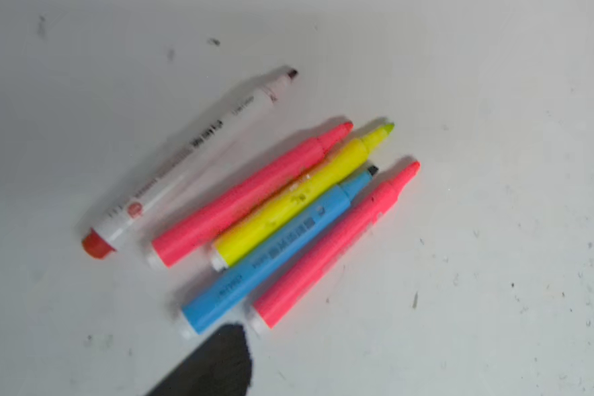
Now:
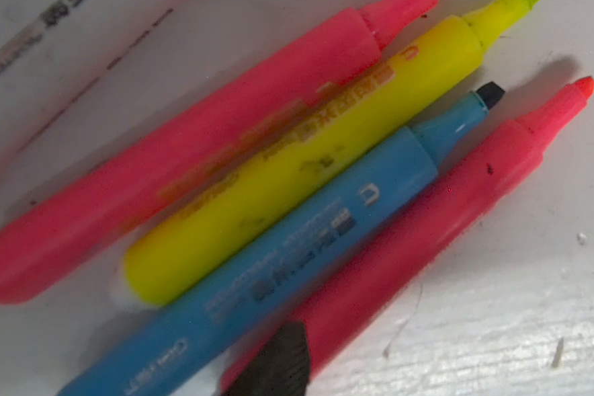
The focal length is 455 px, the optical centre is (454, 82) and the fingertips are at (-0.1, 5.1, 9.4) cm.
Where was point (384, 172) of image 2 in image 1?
[327, 203]
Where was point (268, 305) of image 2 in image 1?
[277, 260]
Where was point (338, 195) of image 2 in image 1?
[309, 213]
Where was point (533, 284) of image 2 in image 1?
[400, 263]
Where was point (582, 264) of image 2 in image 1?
[424, 253]
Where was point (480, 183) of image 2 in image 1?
[370, 209]
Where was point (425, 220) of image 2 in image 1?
[346, 226]
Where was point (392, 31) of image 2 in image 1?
[329, 145]
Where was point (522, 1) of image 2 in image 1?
[384, 131]
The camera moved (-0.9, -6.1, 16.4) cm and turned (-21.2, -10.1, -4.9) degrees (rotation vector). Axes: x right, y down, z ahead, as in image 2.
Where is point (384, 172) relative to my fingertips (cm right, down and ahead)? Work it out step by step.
Match in image 1: (327, 203)
Lens distortion: small, but non-square pixels can throw off triangulation
Depth ≈ 11.1 cm
Right of the camera ≈ -1.7 cm
Down from the camera ≈ 2.0 cm
Offset = (right, down, depth) - fingertips = (-1.7, 2.0, 11.1) - (-0.1, 5.1, 9.4) = (-1.6, -3.1, 1.7) cm
Between the fingers? no
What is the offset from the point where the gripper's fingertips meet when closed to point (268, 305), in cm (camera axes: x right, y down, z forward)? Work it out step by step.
Match in image 1: (277, 260)
Lens distortion: small
With the camera's turn undone = (277, 260) rotated by (21.2, 10.1, 4.9) degrees = (367, 69)
Shift in y = 69 - 305 = -236 px
Pixels from centre = 69 - 82 = -13 px
Depth = (focal length · move down - pixels from centre · move ahead) / shift = (455 · (-6.1) - (-13) · 16.4) / (-236) = (-2775.5 - (-213.2)) / (-236) = -2562.3 / (-236) = 10.9 cm
Right of the camera ≈ -4.5 cm
Down from the camera ≈ 5.0 cm
Offset = (right, down, depth) - fingertips = (-4.5, 5.0, 10.9) - (-0.1, 5.1, 9.4) = (-4.4, -0.1, 1.5) cm
Between the fingers? maybe
